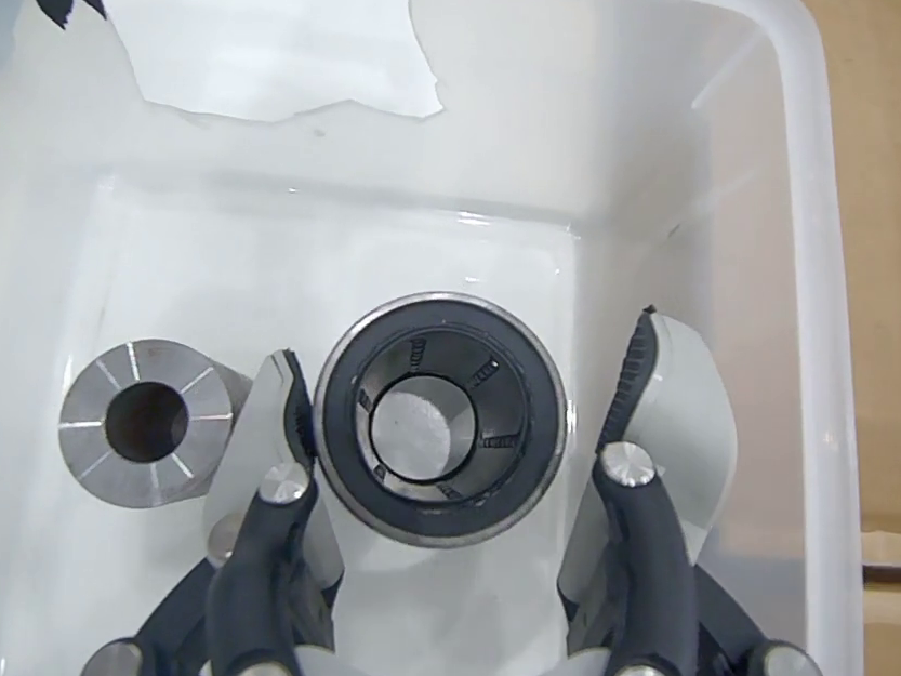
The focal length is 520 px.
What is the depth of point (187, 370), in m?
0.12
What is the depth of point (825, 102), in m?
0.10
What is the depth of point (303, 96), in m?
0.14
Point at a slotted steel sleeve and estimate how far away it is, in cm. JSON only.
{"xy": [140, 419], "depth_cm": 12.0}
